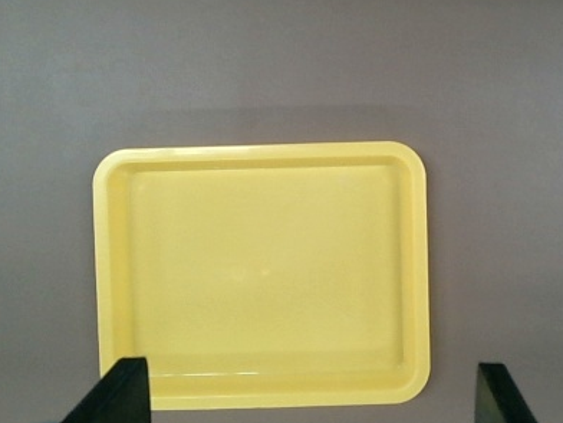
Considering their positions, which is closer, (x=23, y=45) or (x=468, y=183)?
(x=468, y=183)

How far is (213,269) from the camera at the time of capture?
60.3cm

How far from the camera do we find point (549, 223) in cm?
55.4

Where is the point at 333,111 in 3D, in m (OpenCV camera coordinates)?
(0.055, -0.104, 0.574)

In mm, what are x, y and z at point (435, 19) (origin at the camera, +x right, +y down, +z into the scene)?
(161, -200, 552)

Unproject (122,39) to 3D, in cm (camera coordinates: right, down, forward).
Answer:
(-16.5, -18.1, 59.8)

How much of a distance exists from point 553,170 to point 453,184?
0.352ft

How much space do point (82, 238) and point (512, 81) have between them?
481 mm

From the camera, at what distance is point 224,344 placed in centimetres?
60.9

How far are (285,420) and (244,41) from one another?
1.318ft

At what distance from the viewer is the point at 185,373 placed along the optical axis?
617mm

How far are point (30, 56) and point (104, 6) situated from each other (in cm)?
9.4

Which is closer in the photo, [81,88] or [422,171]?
[422,171]

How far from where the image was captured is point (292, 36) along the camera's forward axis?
57.4 centimetres

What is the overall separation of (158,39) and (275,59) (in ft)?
0.408

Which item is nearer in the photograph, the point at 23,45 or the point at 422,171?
the point at 422,171

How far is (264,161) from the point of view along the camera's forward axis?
57.8cm

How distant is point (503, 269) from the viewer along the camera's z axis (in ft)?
1.850

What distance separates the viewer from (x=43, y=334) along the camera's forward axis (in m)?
0.634

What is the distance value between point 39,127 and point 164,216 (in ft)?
0.534

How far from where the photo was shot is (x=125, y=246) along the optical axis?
60.8cm
